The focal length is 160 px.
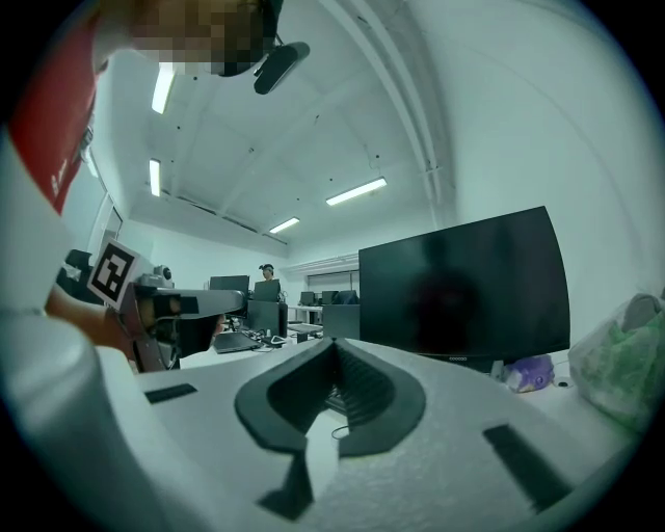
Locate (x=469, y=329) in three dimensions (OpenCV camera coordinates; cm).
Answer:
(34.6, 17.8, 30.8)

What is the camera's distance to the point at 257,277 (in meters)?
4.925

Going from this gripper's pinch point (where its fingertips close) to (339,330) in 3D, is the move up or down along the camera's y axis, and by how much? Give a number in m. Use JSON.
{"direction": "down", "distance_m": 0.263}

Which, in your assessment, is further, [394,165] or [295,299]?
[295,299]

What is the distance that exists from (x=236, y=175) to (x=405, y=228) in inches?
161.11

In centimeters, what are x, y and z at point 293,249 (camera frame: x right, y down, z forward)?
(-160.6, -42.8, 593.2)

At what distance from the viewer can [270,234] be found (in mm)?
5514

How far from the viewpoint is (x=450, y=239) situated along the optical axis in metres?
0.388

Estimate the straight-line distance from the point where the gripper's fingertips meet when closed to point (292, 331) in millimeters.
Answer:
1310

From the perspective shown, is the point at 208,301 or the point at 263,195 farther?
the point at 263,195

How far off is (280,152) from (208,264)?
3.591 m

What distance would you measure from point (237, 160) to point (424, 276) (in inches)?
146.17

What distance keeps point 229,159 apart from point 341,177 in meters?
2.376

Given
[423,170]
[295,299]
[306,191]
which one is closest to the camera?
[423,170]

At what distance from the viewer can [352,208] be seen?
4.062 metres

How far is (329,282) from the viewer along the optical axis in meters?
5.147

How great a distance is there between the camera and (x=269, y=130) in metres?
2.026

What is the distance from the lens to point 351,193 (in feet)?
9.129

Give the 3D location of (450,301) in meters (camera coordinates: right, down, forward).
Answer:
(0.312, 0.111, 0.357)

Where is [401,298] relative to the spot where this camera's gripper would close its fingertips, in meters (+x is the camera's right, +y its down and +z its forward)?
(0.212, 0.063, 0.343)

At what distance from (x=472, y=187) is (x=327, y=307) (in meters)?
2.040

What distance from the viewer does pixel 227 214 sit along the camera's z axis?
413.5 centimetres

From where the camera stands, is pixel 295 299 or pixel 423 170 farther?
pixel 295 299

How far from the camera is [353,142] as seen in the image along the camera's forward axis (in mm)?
2287

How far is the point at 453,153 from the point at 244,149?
11.328 feet

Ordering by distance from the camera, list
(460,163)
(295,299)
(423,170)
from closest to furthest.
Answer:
(460,163), (423,170), (295,299)

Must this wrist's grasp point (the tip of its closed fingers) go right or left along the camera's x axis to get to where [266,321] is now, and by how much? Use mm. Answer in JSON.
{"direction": "left", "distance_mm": 504}
